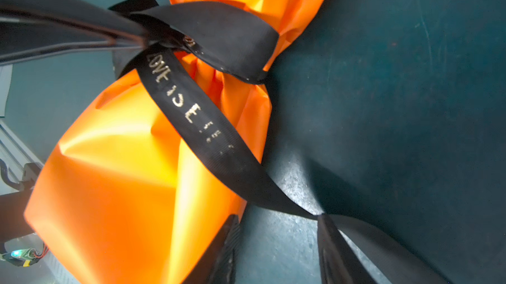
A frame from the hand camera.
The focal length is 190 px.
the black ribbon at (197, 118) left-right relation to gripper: Left
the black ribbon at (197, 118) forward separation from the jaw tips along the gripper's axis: 0.027 metres
